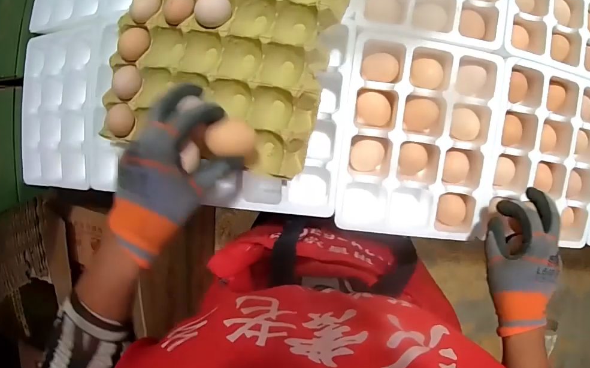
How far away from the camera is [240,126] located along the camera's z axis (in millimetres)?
345

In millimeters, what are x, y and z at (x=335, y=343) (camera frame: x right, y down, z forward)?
(24, 109, 236)

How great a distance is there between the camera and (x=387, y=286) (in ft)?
1.206

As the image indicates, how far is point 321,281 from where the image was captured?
35.2 centimetres

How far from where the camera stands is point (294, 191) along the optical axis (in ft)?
1.609

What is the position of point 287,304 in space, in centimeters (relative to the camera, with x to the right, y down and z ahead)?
(-0.8, 9.2, 27.4)

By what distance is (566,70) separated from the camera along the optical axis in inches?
14.18

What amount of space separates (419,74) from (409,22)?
71mm

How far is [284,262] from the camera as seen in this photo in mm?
382

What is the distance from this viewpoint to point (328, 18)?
37.2 cm

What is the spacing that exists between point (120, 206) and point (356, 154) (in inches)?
11.39

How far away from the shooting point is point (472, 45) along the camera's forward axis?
0.384 meters

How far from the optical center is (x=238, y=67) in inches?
16.35

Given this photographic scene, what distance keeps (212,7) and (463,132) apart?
0.340 meters

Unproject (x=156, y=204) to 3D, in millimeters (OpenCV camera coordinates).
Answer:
(-116, 15, 290)
